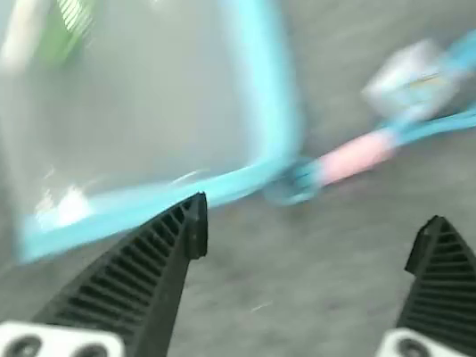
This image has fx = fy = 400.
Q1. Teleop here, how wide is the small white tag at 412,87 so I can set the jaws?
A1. 1.7 inches

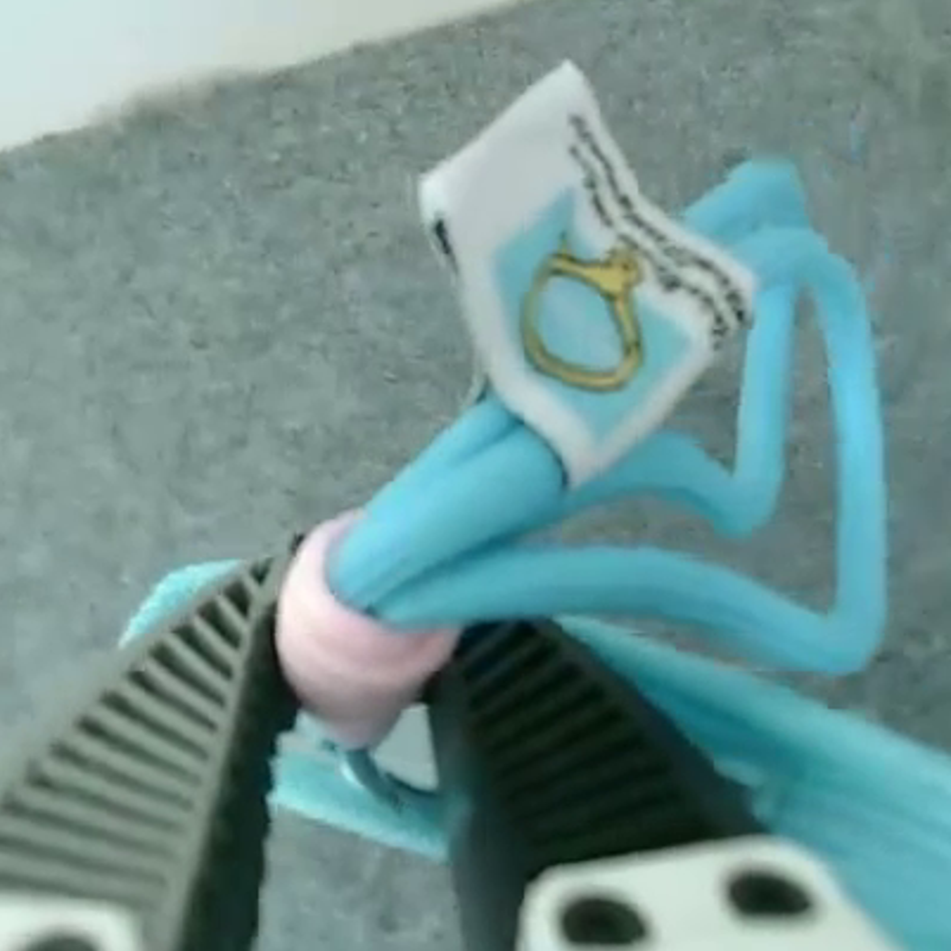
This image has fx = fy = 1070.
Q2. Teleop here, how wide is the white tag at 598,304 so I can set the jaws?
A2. 1.2 inches

